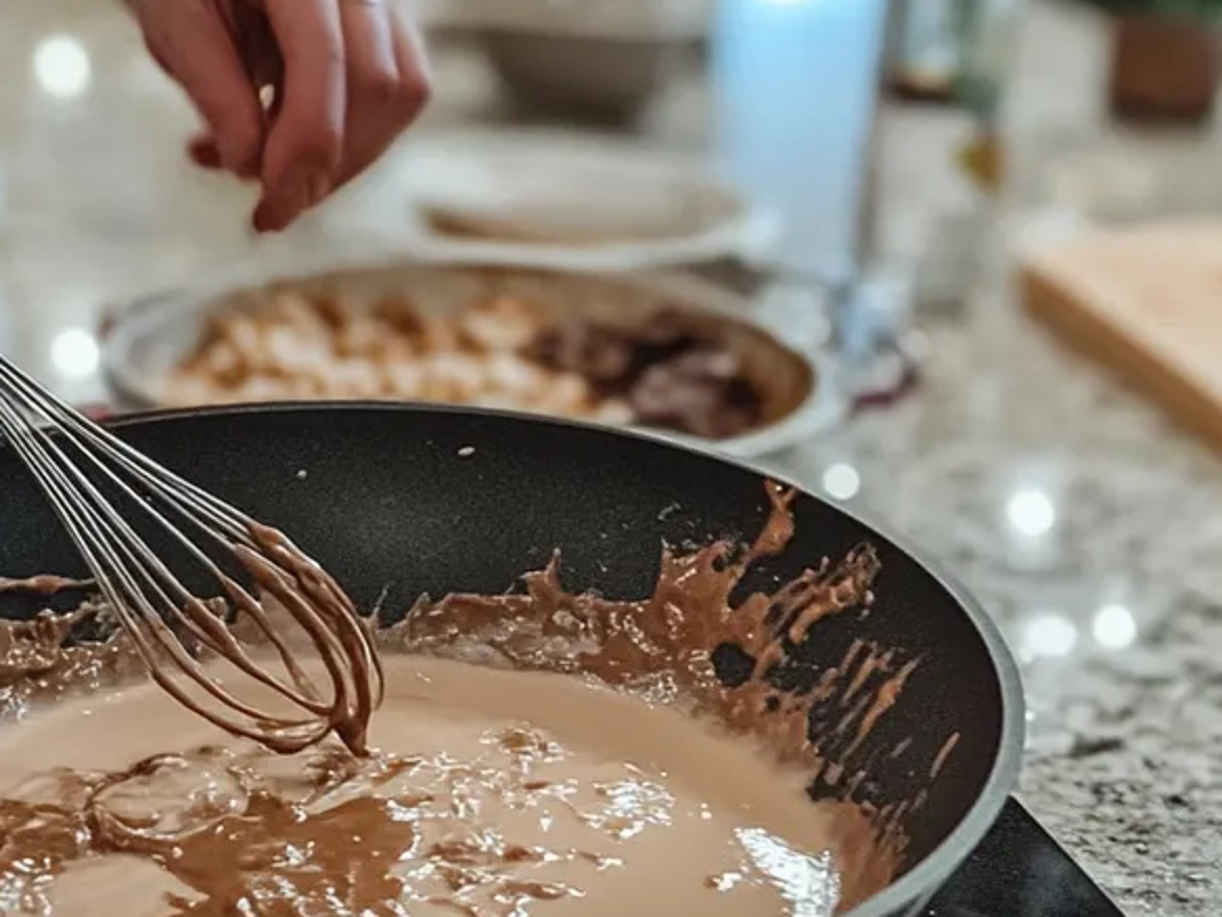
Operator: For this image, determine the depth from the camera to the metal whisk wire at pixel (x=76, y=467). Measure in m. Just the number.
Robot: 0.862
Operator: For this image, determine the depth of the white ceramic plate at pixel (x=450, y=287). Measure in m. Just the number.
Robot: 1.120
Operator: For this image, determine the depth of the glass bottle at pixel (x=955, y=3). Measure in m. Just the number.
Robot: 1.290
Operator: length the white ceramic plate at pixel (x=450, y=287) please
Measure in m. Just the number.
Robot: 0.215
